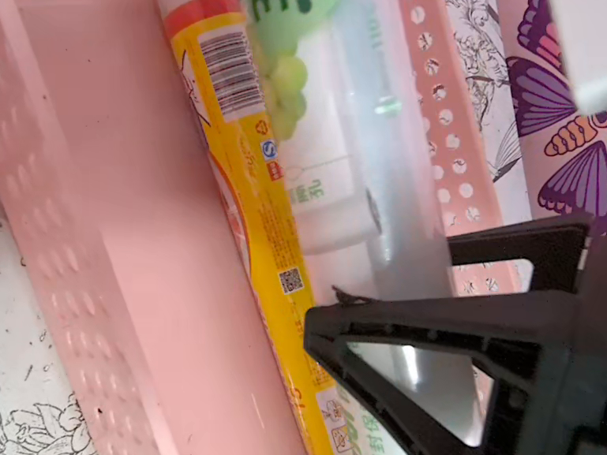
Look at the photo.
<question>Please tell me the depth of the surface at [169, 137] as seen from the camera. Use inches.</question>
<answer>10.3 inches.</answer>
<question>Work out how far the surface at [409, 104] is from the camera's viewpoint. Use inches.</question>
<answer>6.7 inches.</answer>
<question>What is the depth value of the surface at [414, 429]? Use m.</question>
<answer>0.156 metres.</answer>
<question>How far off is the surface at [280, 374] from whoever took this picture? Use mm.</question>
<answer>290 millimetres.</answer>
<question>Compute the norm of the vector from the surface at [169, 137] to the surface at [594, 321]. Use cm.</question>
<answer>19.9 centimetres.</answer>
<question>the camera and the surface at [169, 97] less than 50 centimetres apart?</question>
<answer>Yes.</answer>
